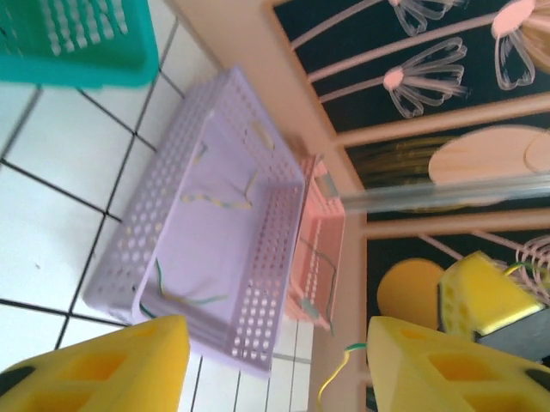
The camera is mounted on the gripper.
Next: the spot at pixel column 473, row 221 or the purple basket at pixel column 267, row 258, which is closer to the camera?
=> The purple basket at pixel column 267, row 258
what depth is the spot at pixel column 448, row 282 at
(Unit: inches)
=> 8.2 inches
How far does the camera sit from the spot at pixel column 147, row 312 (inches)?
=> 14.7 inches
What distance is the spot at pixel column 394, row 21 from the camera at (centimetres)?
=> 47.8 centimetres
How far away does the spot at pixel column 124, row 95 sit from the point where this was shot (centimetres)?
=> 37.6 centimetres
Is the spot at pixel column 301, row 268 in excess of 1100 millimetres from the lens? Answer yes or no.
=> No
